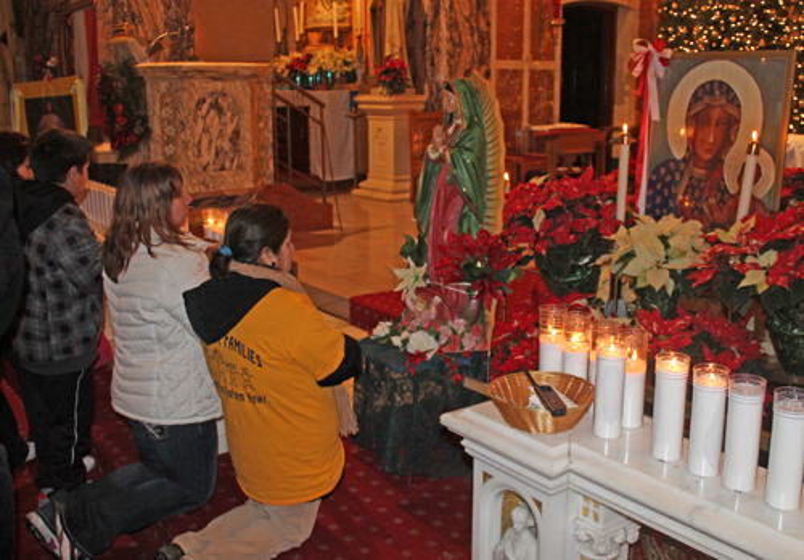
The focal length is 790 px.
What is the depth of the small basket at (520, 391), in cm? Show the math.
Edge pixels: (488, 393), (594, 397)
Actual span ~ 27.4 cm
Span in the image = sqrt((594 - 488)**2 + (397 - 393)**2) = 106 px
Depth = focal length * actual span / span in the image = 790 * 27.4 / 106 = 204.2 cm
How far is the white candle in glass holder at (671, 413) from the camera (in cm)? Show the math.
Edge pixels: (673, 351), (667, 462)
Actual span ~ 26.0 cm
Span in the image = sqrt((673 - 667)**2 + (462 - 351)**2) = 111 px
Depth = focal length * actual span / span in the image = 790 * 26.0 / 111 = 185.0 cm
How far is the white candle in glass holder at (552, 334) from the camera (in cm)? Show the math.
Edge pixels: (553, 304), (552, 371)
Actual span ~ 19.2 cm
Span in the image = sqrt((553 - 552)**2 + (371 - 304)**2) = 67 px
Depth = focal length * actual span / span in the image = 790 * 19.2 / 67 = 226.4 cm
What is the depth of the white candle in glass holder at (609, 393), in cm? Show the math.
Edge pixels: (612, 335), (606, 439)
Actual span ~ 25.9 cm
Span in the image = sqrt((612 - 606)**2 + (439 - 335)**2) = 104 px
Depth = focal length * actual span / span in the image = 790 * 25.9 / 104 = 196.7 cm
